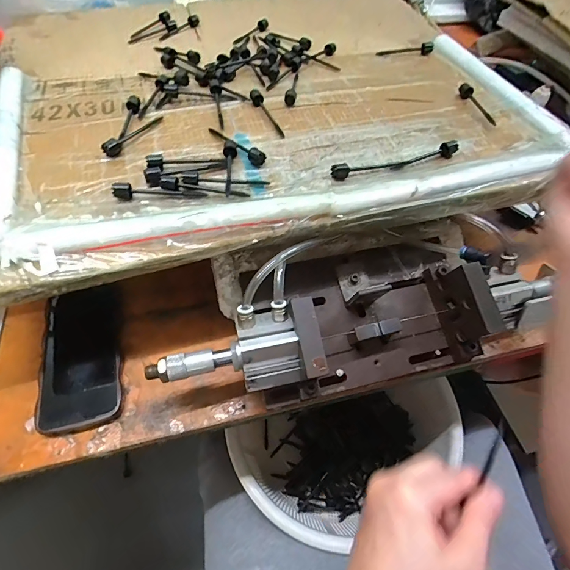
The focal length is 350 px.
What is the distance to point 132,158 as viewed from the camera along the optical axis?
0.379 m

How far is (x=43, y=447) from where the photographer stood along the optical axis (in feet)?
1.123

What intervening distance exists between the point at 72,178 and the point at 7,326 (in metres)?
0.195

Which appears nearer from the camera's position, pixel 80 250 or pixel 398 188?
pixel 80 250

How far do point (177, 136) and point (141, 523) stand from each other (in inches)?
37.56

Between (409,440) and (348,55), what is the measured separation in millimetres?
651

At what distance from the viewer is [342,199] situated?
335 mm

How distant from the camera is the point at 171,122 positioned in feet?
1.381

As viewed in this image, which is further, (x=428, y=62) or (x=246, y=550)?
(x=428, y=62)

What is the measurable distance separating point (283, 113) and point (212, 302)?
0.253 m

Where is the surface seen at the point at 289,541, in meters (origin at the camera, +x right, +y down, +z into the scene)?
(0.006, 0.329, 0.455)

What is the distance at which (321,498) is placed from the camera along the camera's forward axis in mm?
570

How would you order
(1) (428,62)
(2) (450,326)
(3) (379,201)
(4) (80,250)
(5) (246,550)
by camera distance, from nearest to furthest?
(4) (80,250)
(3) (379,201)
(2) (450,326)
(5) (246,550)
(1) (428,62)

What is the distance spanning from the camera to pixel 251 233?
0.324 m

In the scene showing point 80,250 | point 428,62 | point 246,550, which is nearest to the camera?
point 80,250

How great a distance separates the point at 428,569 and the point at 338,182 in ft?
1.034

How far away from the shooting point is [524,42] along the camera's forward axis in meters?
0.803

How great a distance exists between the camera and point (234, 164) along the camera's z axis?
379 millimetres

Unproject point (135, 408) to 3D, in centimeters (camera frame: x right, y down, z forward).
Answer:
(-15.3, 12.7, 36.4)

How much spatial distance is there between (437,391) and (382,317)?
0.923 feet

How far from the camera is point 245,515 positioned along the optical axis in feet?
1.614

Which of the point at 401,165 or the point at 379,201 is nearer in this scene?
the point at 379,201

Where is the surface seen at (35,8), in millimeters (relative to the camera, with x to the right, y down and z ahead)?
(-450, -500, 639)
